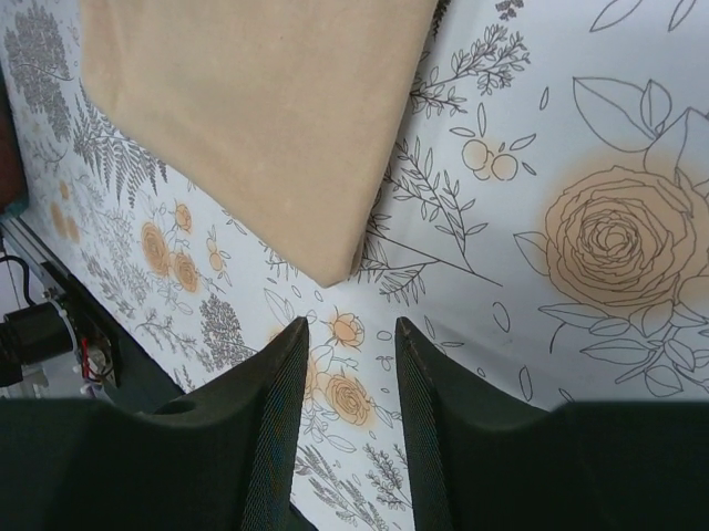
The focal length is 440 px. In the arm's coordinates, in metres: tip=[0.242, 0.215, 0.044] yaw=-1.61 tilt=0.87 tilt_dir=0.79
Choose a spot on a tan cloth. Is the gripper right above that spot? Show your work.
Tan cloth: pixel (271, 100)
Going straight down, the gripper lands at: (406, 298)
Error right in the picture ≈ -0.062 m
Error up in the picture ≈ 0.075 m
Picture right, in the arm's axes = (cos(yaw), sin(yaw)) = (cos(-1.61), sin(-1.61)) = (-0.039, -0.999)
Picture up, in the arm's axes = (-sin(yaw), cos(yaw)) = (0.999, -0.039)
Move = error right × picture right + error up × picture up = -0.062 × (-0.039, -0.999) + 0.075 × (0.999, -0.039) = (0.077, 0.059) m
New position = tip + move = (0.242, 0.215) + (0.077, 0.059) = (0.319, 0.274) m
Length of the move = √(0.077² + 0.059²) = 0.097 m
Lined up (within 0.02 m)? 0.097 ≥ 0.02, so no
